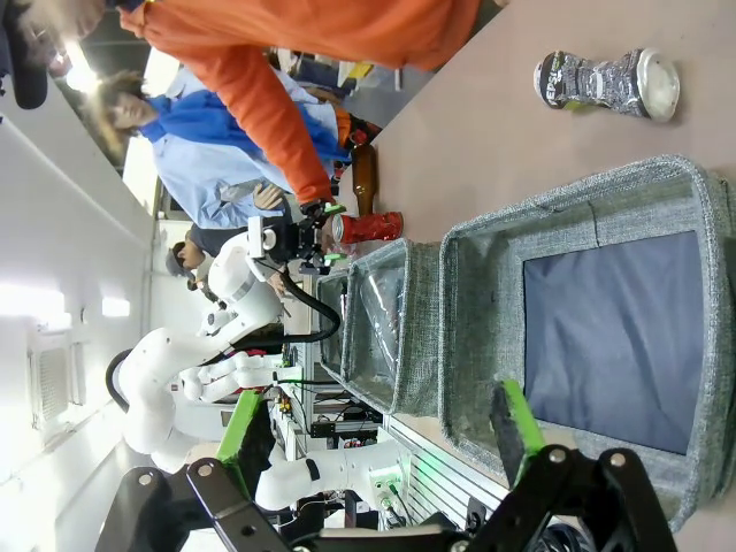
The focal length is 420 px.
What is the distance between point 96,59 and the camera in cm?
405.5

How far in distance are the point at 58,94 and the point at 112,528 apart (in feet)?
10.829

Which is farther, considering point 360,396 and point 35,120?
point 35,120

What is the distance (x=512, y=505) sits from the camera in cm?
8.0

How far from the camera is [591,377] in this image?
12.45 inches

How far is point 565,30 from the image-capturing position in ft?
1.134

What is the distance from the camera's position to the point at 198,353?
31.29 inches

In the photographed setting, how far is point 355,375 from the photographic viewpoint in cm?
73.2

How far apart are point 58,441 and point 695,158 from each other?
10.997ft

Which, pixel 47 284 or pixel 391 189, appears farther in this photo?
pixel 47 284

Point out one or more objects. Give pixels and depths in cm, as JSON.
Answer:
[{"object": "crushed can", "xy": [605, 79], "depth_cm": 26.0}]

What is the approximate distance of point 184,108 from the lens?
114.1 cm

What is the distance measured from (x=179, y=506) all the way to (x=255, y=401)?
0.045 metres

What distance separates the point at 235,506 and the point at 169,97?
1464 millimetres

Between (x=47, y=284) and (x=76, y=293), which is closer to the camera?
(x=47, y=284)

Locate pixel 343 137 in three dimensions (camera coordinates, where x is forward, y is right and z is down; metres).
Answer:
(1.238, -0.077, -0.454)

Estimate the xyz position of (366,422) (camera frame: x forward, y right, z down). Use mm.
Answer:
(2397, -11, 832)

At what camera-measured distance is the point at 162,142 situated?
1.196 meters
